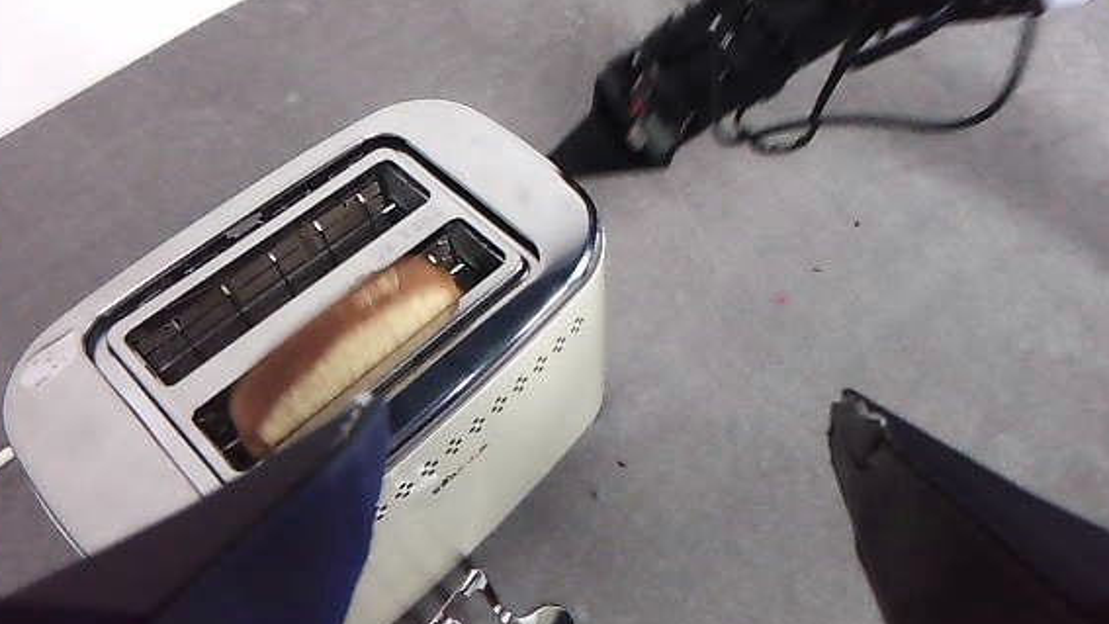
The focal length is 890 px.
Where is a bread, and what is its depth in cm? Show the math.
Pixel: (345, 349)
Opposite edges: (235, 433), (450, 272)
Size in the image = √((450 − 235)² + (433 − 272)²) = 269 px
Actual size ≈ 10.3 cm
Depth = focal length × actual size / size in the image = 890 × 10.3 / 269 = 34.1 cm
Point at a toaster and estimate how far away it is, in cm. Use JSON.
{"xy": [529, 403], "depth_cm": 42.6}
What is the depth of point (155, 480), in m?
0.34
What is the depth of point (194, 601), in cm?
8.1
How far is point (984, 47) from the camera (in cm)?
75.5
